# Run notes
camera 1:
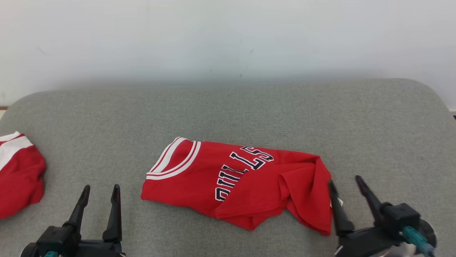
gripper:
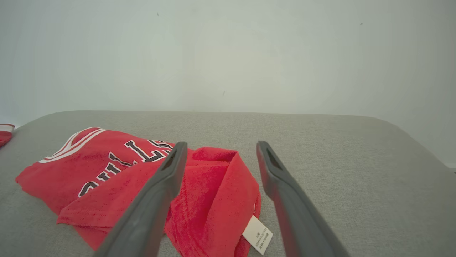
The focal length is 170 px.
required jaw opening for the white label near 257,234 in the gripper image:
3.1 cm
